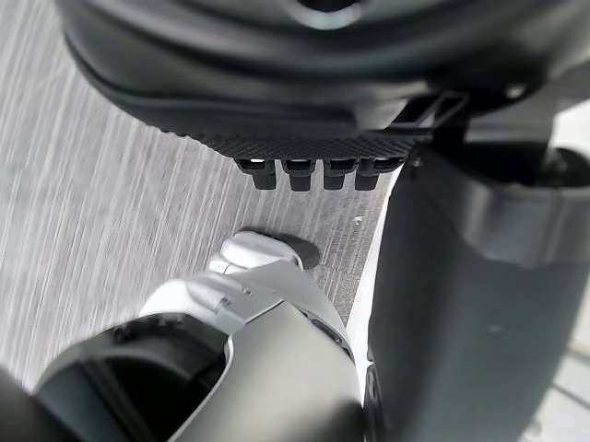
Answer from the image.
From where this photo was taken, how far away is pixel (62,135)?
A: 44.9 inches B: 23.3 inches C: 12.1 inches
B
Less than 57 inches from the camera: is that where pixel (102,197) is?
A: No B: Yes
B
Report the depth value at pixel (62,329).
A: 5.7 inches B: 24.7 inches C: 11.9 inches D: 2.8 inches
B
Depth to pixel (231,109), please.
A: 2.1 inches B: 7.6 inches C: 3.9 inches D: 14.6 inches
A
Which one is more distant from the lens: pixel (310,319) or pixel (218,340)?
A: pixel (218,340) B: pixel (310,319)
B
